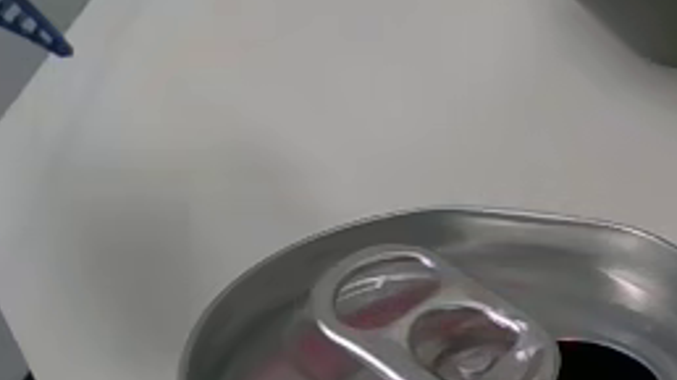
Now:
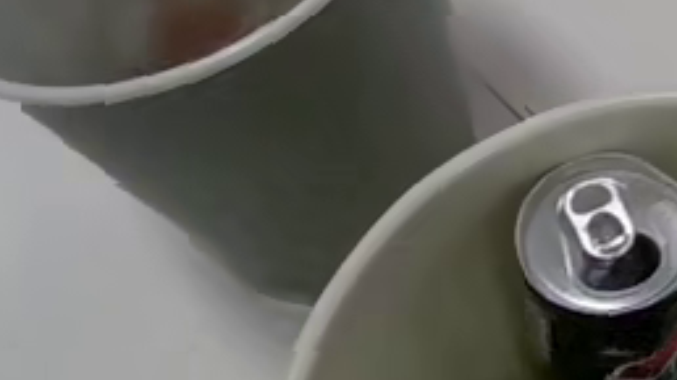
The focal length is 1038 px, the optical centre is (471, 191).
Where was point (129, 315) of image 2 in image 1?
[582, 138]
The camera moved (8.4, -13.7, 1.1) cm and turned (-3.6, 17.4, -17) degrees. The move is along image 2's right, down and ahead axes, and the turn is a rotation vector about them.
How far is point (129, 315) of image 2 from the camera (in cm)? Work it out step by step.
Match in image 1: (582, 138)
Lens distortion: small
With the camera's turn undone = (582, 138) rotated by (3.6, -17.4, 17) degrees = (289, 60)
Parallax in y = 60 − 315 = -255 px
Pixels from centre = 60 − 191 = -131 px
Depth = (focal length × move down − pixels from centre × move ahead) / parallax = (1038 × (-13.7) − (-131) × 1.1) / (-255) = (-14220.6 − (-144.1)) / (-255) = -14076.5 / (-255) = 55.2 cm
